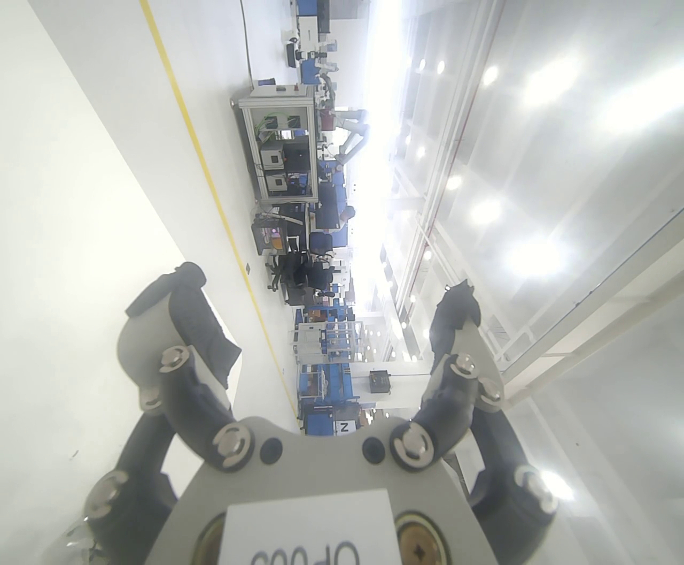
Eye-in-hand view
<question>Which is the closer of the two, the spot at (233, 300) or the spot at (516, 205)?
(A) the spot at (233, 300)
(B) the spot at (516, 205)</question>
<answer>A</answer>
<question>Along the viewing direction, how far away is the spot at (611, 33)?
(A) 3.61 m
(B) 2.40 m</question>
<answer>B</answer>
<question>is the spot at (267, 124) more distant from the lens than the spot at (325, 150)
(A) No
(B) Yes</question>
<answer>A</answer>
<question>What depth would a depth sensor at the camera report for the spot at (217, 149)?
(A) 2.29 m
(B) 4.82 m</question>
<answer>A</answer>
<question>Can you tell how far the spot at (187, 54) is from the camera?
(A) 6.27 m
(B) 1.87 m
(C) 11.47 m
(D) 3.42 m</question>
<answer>B</answer>
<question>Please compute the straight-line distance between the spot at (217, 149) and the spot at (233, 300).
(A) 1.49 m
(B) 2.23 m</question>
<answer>A</answer>
